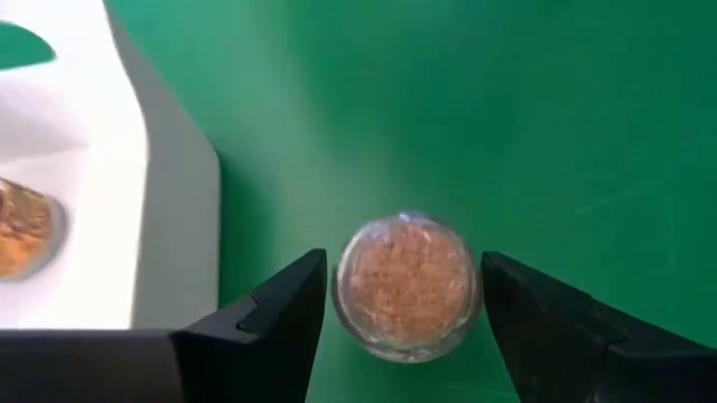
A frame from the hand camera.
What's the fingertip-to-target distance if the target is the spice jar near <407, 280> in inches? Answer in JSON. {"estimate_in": 0.9}
